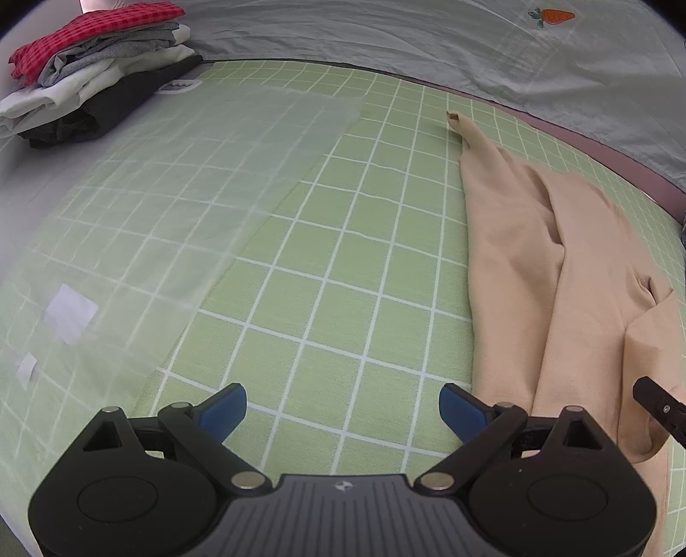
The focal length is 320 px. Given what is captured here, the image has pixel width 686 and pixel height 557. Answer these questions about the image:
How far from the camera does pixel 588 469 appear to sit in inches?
2.03

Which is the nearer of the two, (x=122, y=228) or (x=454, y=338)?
(x=454, y=338)

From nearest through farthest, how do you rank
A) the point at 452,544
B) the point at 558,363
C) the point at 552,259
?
the point at 452,544 < the point at 558,363 < the point at 552,259

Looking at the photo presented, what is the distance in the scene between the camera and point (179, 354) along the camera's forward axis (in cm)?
18.4

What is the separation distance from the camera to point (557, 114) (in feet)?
1.18

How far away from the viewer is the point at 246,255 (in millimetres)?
221

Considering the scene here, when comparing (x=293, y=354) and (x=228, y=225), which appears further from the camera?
(x=228, y=225)

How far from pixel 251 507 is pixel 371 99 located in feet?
1.44

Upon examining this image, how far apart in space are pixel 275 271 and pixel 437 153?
0.22 m

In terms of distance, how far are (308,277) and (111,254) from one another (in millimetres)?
170

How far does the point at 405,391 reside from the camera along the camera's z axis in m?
0.18

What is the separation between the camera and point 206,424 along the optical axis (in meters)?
0.10

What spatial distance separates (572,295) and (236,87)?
47.5 cm

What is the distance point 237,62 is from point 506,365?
594 millimetres

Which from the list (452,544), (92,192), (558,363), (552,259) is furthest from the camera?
(92,192)

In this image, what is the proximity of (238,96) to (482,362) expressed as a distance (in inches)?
16.56

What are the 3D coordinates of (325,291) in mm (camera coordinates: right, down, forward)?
(-10, -15, 212)

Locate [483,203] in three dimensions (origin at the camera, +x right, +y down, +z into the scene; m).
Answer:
(0.124, -0.096, 0.250)

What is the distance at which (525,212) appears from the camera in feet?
0.79

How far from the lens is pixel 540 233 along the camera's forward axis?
8.72 inches

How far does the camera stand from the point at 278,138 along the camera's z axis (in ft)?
0.96

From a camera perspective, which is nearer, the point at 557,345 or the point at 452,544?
the point at 452,544

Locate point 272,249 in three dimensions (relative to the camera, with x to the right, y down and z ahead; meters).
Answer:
(-0.050, -0.046, 0.224)
